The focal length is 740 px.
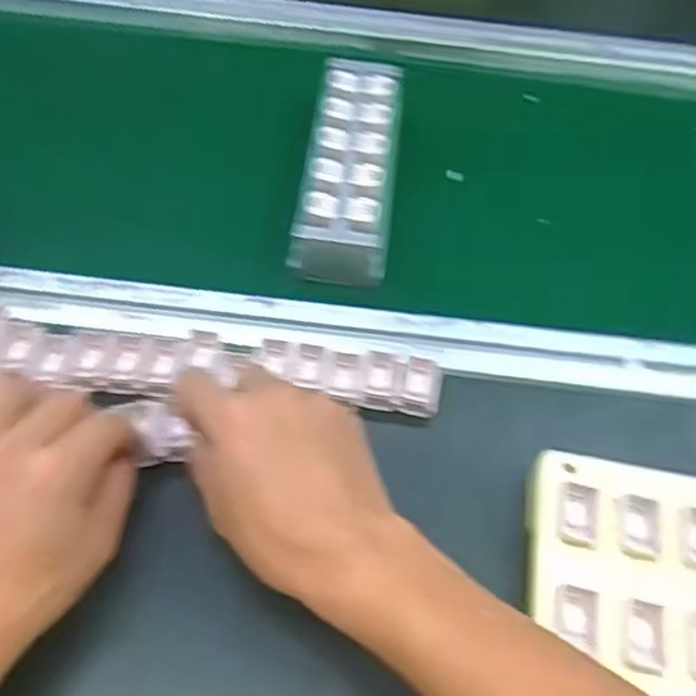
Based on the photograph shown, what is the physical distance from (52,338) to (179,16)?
403mm

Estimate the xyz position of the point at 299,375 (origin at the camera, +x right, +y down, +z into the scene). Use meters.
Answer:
(-0.029, 0.016, 0.443)

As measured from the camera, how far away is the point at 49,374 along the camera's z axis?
1.429 feet

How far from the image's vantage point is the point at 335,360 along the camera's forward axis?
17.79 inches

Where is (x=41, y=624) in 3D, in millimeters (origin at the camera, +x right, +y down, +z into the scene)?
(-132, 119, 321)

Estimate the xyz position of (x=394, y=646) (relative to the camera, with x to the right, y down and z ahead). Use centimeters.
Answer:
(1.8, 11.2, 28.0)

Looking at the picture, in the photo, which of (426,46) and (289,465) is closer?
(289,465)

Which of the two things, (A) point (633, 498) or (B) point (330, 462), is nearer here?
(B) point (330, 462)

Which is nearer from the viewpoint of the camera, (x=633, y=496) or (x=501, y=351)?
(x=633, y=496)

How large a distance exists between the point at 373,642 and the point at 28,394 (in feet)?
0.656

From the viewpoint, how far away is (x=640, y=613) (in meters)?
0.361

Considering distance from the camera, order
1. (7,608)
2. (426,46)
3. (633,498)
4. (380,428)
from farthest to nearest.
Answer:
(426,46), (380,428), (633,498), (7,608)

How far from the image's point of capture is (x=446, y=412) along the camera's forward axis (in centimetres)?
44.0

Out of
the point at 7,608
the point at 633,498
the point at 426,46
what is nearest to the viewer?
the point at 7,608

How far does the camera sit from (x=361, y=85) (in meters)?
0.566

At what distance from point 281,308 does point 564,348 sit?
0.184 meters

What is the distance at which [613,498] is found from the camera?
39.4 centimetres

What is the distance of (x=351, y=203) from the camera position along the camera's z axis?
0.496m

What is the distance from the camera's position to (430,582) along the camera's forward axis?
0.974 feet

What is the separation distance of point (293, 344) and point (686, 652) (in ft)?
0.863

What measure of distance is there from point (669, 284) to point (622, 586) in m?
0.796

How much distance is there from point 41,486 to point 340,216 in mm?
258

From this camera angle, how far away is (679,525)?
387 mm
